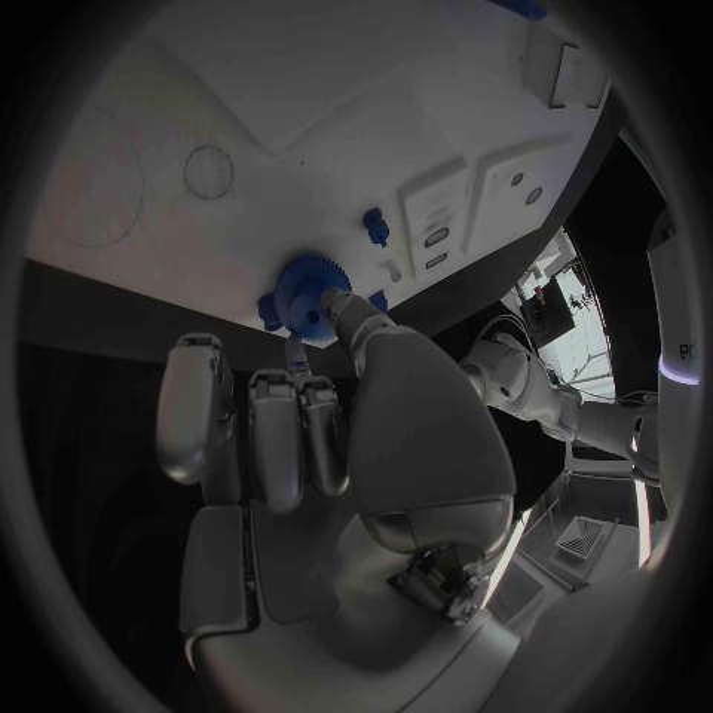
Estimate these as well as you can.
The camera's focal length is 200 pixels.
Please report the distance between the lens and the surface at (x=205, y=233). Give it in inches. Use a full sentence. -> From the viewpoint of this photo, the surface at (x=205, y=233) is 3.4 inches away.
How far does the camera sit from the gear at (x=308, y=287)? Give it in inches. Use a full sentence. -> The z-distance from the camera to the gear at (x=308, y=287) is 5.2 inches.
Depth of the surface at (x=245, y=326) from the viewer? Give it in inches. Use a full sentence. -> The camera sees the surface at (x=245, y=326) at a depth of 7.1 inches.
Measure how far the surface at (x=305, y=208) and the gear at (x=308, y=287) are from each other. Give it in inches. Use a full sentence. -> The straight-line distance between the surface at (x=305, y=208) and the gear at (x=308, y=287) is 1.7 inches.
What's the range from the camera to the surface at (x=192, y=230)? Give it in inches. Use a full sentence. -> Along the camera's viewing axis, the surface at (x=192, y=230) is 3.1 inches out.
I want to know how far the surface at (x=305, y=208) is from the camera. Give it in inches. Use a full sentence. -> Measured from the camera, the surface at (x=305, y=208) is 4.0 inches away.
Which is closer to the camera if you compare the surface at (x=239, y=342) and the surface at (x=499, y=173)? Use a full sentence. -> Of the surface at (x=239, y=342) and the surface at (x=499, y=173), the camera is closer to the surface at (x=499, y=173).
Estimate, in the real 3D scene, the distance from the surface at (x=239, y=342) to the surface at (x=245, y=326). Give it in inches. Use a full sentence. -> As the crow flies, the surface at (x=239, y=342) to the surface at (x=245, y=326) is 1.3 inches.
